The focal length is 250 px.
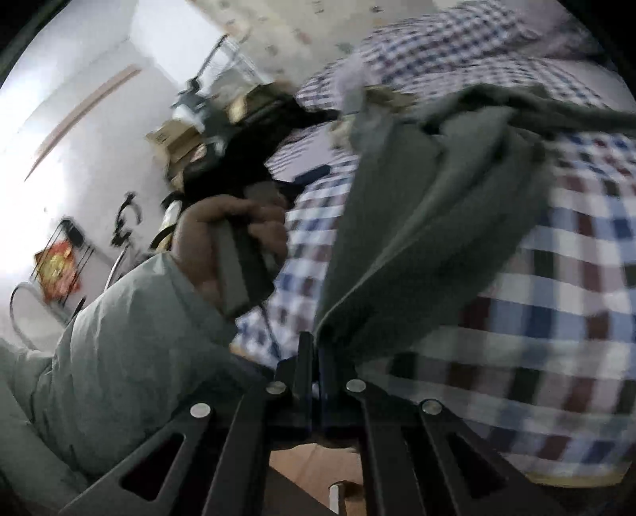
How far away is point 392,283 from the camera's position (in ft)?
0.481

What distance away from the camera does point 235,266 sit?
0.532 feet

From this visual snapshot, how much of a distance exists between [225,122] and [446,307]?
9.82 inches

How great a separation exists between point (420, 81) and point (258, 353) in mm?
932

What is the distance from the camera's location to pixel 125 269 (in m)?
1.182

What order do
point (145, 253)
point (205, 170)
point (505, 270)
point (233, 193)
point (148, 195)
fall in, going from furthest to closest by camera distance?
point (148, 195)
point (145, 253)
point (233, 193)
point (205, 170)
point (505, 270)

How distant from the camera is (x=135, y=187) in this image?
56.13 inches

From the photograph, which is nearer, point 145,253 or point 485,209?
point 485,209

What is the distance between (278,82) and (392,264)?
1805mm

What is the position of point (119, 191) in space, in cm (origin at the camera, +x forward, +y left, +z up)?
(133.6, 147.8, 64.3)

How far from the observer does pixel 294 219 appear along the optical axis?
0.402 meters

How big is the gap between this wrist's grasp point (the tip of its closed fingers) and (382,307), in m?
0.048

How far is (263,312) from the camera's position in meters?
0.355

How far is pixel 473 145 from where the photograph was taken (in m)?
0.158

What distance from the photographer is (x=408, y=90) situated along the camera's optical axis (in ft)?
1.933

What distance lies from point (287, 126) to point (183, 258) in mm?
150

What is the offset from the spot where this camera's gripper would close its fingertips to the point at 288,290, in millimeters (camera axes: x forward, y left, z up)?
(189, 34, 18)

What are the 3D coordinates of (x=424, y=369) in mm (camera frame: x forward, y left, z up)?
(155, -80, -68)

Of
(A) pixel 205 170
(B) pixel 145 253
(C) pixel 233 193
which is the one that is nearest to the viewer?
(A) pixel 205 170

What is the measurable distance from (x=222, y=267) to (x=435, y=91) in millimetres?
703

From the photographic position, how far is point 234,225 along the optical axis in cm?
17.6

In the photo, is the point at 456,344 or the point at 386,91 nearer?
the point at 456,344

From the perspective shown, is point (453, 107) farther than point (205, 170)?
Yes

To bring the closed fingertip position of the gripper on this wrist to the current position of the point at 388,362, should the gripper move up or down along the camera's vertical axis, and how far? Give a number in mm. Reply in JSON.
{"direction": "down", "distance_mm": 31}

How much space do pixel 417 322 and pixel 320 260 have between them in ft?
0.541

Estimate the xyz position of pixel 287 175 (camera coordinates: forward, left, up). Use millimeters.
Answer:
(697, 80, 306)

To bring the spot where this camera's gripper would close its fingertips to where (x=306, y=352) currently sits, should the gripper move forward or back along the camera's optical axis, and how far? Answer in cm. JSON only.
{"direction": "back", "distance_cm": 2.8}
